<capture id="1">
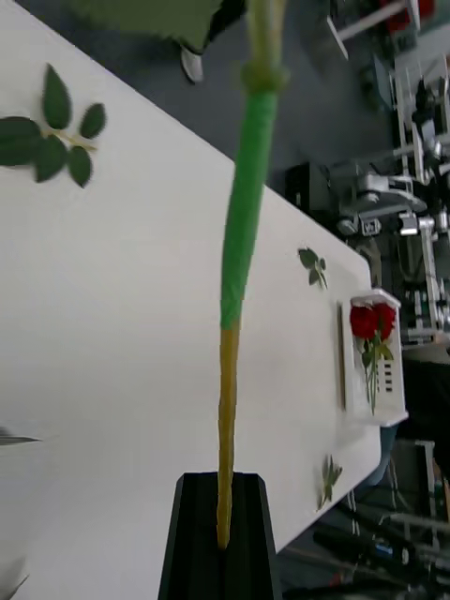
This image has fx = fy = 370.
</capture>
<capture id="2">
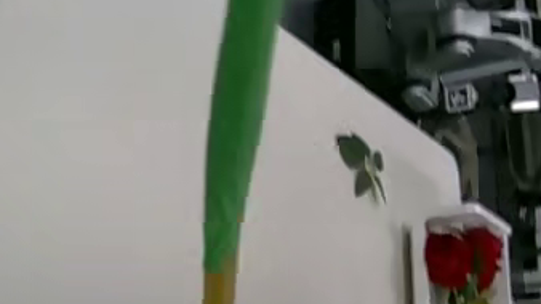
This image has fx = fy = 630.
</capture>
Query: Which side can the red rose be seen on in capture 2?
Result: Right.
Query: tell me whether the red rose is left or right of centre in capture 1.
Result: Right.
